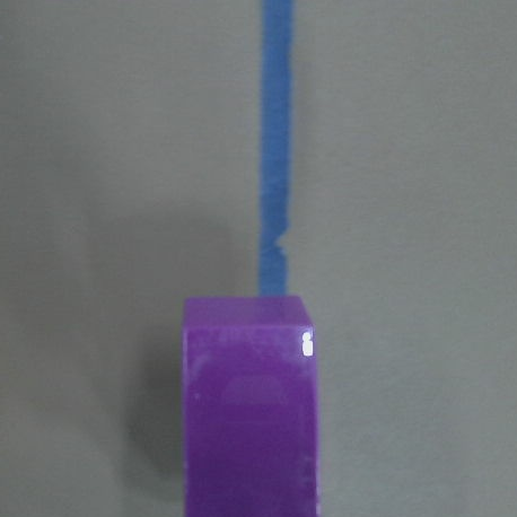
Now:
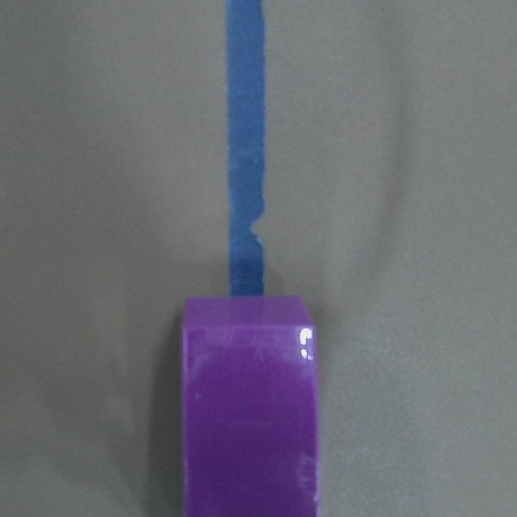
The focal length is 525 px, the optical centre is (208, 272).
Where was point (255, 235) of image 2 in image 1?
[280, 248]
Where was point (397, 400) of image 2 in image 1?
[411, 397]
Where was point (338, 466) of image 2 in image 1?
[358, 461]
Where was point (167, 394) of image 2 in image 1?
hidden
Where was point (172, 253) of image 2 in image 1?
[206, 266]
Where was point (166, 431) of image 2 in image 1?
hidden
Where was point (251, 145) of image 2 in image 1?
[277, 168]
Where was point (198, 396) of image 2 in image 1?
moved
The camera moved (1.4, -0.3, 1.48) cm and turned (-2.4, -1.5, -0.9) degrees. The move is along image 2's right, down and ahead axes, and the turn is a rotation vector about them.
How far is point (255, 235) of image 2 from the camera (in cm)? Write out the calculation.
Same point in image 1: (280, 248)
Lens distortion: small
Corrected for the turn = (280, 248) rotated by (2.4, 1.5, 0.9) degrees = (295, 227)
Disparity in x = 295 - 255 = 40 px
Pixels from centre = 295 - 208 = 87 px
Depth = (focal length · move right - pixels from centre · move ahead) / disparity = (525 · 1.4 - 87 · 1.48) / 40 = (735 - 128.76) / 40 = 606.24 / 40 = 15.2 cm
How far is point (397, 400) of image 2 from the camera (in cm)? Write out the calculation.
Same point in image 1: (411, 397)
Lens distortion: small
Corrected for the turn = (411, 397) rotated by (2.4, 1.5, 0.9) degrees = (423, 378)
Disparity in x = 423 - 397 = 26 px
Pixels from centre = 423 - 208 = 215 px
Depth = (focal length · move right - pixels from centre · move ahead) / disparity = (525 · 1.4 - 215 · 1.48) / 26 = (735 - 318.2) / 26 = 416.8 / 26 = 16.0 cm
